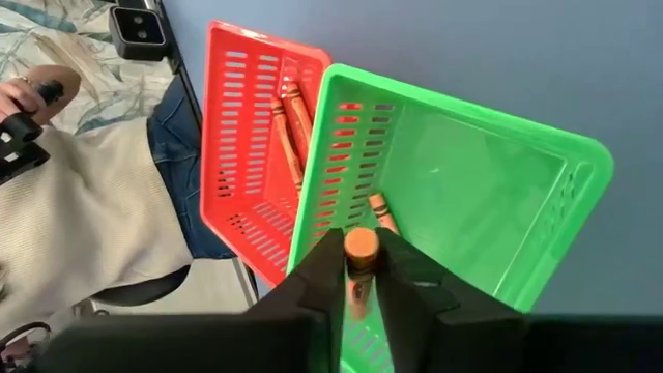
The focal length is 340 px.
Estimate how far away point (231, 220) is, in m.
0.28
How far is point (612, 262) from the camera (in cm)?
14.2
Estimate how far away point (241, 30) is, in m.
0.19
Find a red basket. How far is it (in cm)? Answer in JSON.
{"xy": [250, 200], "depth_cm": 29.5}
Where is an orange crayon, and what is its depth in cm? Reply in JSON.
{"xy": [363, 242], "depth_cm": 9.3}
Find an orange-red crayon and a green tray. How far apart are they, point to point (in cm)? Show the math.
Orange-red crayon: at (376, 198), depth ~ 21.0 cm
Green tray: at (491, 180), depth ~ 16.8 cm
Difference in the image plane ~ 5.3 cm
Depth difference = 21.0 - 16.8 = 4.2 cm
Distance = sqrt(difference in the image plane**2 + depth difference**2) = sqrt(5.3**2 + 4.2**2) = 6.8 cm
